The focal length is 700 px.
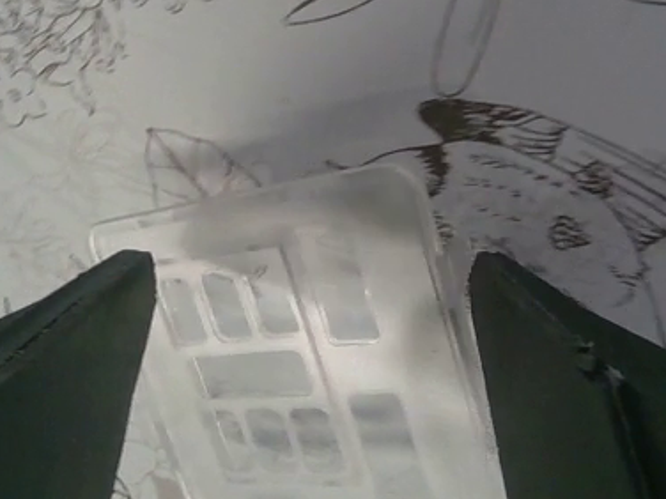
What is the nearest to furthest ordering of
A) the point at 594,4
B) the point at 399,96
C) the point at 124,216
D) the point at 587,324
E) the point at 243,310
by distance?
the point at 587,324 < the point at 594,4 < the point at 399,96 < the point at 243,310 < the point at 124,216

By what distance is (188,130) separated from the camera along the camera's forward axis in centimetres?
17.1

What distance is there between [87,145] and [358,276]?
0.273 ft

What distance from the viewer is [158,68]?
6.58 inches

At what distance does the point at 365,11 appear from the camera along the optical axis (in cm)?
14.2

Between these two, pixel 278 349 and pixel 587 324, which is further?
pixel 278 349

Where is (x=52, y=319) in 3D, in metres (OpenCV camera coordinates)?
(-0.041, 0.010, 0.101)

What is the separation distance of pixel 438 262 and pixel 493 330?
2.7cm

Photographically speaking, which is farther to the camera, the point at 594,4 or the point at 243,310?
the point at 243,310

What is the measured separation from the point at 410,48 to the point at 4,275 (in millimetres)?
151

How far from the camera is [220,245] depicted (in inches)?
6.74

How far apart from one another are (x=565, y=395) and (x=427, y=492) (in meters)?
0.089

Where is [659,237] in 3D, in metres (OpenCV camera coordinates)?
(0.064, -0.002, 0.137)

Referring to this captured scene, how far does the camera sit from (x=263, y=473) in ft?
0.597

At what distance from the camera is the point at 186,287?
6.72 inches

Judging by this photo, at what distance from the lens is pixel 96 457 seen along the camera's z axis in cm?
11.7

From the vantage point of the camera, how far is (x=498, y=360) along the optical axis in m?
0.131

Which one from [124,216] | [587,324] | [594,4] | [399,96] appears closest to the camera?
[587,324]

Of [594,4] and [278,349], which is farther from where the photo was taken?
[278,349]

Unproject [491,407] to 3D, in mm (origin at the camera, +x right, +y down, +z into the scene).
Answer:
(30, 30, 138)

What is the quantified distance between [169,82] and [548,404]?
0.377 ft

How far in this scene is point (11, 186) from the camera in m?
0.203

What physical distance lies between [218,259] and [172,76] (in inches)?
1.81
